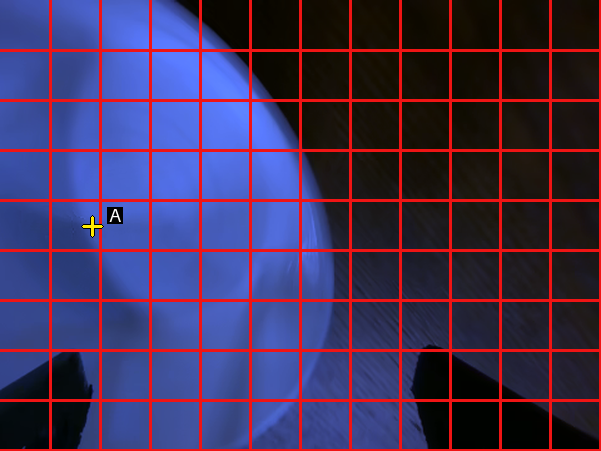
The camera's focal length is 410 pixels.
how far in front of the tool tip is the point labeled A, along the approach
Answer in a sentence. The point labeled A is 4.9 centimeters ahead.
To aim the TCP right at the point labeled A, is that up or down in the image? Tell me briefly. Needs to go up.
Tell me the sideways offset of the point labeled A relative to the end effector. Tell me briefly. Estimate: 5.3 centimeters left.
